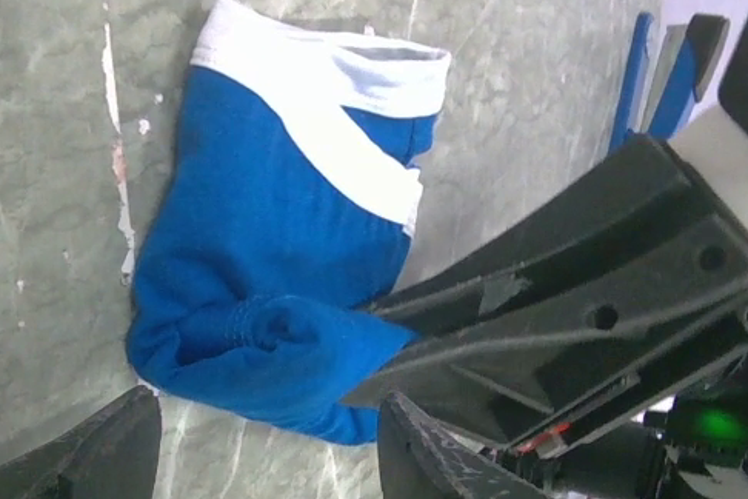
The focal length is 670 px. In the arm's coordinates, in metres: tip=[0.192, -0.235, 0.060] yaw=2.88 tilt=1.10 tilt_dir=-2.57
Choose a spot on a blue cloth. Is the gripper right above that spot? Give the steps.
Blue cloth: at (270, 256)
Spot straight below the gripper: (127, 366)
Gap right in the image ≈ 0.040 m
Gap up in the image ≈ 0.028 m
Image right, in the arm's axes = (cos(yaw), sin(yaw)) = (cos(2.88), sin(2.88)) = (-0.966, 0.259)
Image up, in the arm's axes = (-sin(yaw), cos(yaw)) = (-0.259, -0.966)
Move = gap right · image right + gap up · image up = 0.040 · (-0.966, 0.259) + 0.028 · (-0.259, -0.966) = (-0.046, -0.017) m
New position = tip + move = (0.192, -0.235) + (-0.046, -0.017) = (0.146, -0.252) m
Length of the move = √((-0.046)² + (-0.017)²) = 0.049 m
Lined up (within 0.02 m)? 0.049 ≥ 0.02, so no
